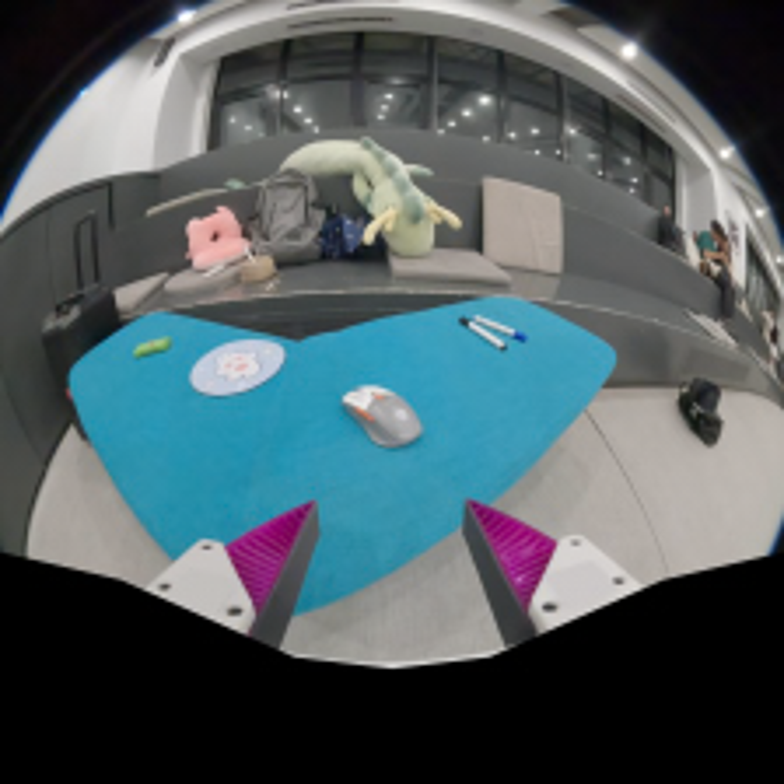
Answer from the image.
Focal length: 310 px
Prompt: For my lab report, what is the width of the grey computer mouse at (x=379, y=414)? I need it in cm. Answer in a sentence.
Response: For the grey computer mouse at (x=379, y=414), the width is 6.5 cm.

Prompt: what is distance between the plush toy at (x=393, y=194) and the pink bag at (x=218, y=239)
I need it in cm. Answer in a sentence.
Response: The straight-line distance between the plush toy at (x=393, y=194) and the pink bag at (x=218, y=239) is 84.9 cm.

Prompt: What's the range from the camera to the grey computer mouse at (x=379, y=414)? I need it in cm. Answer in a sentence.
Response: The grey computer mouse at (x=379, y=414) is at a depth of 39.5 cm.

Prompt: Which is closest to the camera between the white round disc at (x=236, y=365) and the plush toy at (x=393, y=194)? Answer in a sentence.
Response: Between the white round disc at (x=236, y=365) and the plush toy at (x=393, y=194), the one that comes first in depth is the white round disc.

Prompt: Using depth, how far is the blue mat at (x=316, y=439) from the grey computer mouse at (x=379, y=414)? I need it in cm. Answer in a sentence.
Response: The vector from the blue mat at (x=316, y=439) to the grey computer mouse at (x=379, y=414) has a length of 9.1 cm.

